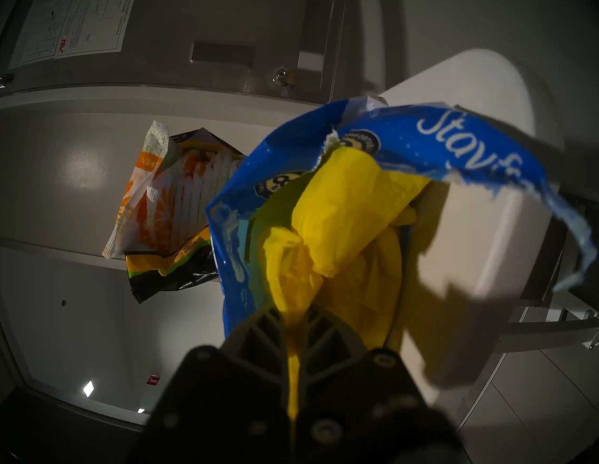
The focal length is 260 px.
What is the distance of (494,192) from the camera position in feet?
0.249

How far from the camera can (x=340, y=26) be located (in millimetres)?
334

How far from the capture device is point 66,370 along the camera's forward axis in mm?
2238

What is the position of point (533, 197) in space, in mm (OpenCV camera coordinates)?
(68, -10, 65)

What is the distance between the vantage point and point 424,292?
0.358 feet

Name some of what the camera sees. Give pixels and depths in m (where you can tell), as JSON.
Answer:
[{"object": "white table", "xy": [499, 250], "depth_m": 0.073}, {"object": "opened black-and-orange wrapper", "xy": [176, 283], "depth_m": 0.209}, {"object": "torn blue plastic bag", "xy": [469, 144]}]

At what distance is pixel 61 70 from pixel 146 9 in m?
0.168

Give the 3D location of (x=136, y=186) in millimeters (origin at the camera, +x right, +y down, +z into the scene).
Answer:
(-120, -34, 179)

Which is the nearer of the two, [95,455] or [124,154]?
[124,154]

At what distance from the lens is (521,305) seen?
2.940 ft

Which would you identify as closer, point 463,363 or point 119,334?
point 463,363

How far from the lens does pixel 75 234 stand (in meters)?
0.735

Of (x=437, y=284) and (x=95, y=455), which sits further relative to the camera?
(x=95, y=455)

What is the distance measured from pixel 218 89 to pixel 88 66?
0.710 ft

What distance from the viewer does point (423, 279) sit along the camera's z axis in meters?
0.111

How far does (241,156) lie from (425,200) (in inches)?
7.20

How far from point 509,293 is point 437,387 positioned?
4.5 centimetres

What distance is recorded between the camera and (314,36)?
1.099 feet
